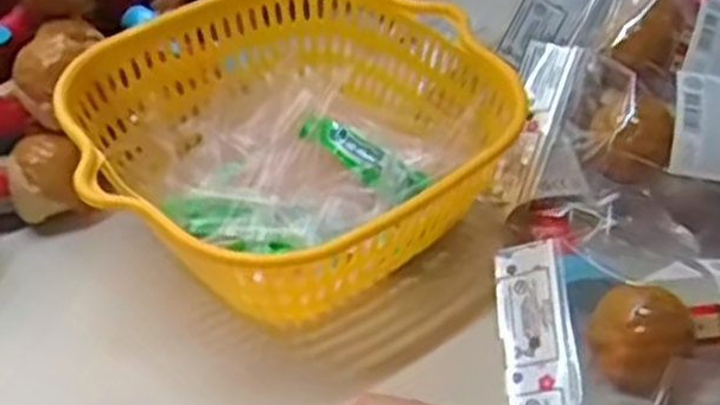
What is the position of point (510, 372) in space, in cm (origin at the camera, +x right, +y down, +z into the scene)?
(6.8, 7.7, 42.1)

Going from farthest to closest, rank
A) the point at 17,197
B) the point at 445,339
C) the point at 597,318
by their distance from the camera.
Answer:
the point at 17,197
the point at 445,339
the point at 597,318

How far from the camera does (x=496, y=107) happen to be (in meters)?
0.481

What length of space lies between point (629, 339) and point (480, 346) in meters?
0.072

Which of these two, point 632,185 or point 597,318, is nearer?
point 597,318

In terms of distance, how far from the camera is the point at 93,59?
485 mm

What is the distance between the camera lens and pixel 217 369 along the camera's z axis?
443 mm

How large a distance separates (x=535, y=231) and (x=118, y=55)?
0.234m

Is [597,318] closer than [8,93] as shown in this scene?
Yes

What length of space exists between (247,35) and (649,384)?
294mm

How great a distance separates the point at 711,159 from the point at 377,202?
0.544 feet

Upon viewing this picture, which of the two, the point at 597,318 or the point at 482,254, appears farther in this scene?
the point at 482,254

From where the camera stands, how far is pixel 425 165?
49.2cm

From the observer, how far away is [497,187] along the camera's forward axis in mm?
475

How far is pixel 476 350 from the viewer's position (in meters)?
0.436

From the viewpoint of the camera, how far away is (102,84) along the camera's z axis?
49.3 centimetres

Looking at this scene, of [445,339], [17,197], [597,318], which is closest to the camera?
[597,318]

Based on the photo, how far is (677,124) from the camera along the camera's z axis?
452 millimetres

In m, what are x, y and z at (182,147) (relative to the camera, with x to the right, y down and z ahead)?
(-0.097, -0.030, 0.521)

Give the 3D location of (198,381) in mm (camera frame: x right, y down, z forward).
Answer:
(-75, 83, 440)

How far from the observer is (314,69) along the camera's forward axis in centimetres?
55.6

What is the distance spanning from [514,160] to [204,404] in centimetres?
19.8

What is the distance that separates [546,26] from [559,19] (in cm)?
1.0
